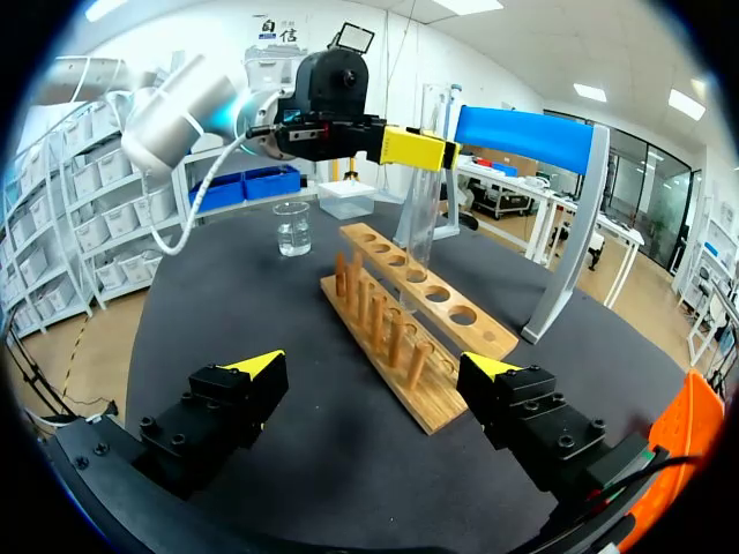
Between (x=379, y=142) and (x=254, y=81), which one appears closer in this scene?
(x=379, y=142)

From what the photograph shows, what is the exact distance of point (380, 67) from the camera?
1946 mm

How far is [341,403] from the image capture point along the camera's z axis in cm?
19.3

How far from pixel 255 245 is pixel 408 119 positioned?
270.5 centimetres

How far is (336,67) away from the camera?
0.517ft

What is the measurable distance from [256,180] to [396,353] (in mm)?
1653

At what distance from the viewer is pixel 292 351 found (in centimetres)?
24.0

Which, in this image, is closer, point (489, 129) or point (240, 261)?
point (489, 129)

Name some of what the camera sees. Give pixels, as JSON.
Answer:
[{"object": "beaker", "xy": [291, 229]}]

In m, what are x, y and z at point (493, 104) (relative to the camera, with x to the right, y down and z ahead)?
(1.957, -2.703, 2.968)

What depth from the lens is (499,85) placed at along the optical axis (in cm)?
283.8

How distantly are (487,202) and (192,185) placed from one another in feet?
11.375

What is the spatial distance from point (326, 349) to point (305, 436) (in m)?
0.101

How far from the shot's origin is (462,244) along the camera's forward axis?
478mm

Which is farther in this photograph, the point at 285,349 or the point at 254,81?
the point at 254,81

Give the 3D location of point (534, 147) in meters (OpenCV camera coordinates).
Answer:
(0.200, -0.153, 0.229)

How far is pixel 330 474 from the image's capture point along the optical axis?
134 millimetres

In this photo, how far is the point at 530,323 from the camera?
25.1 centimetres
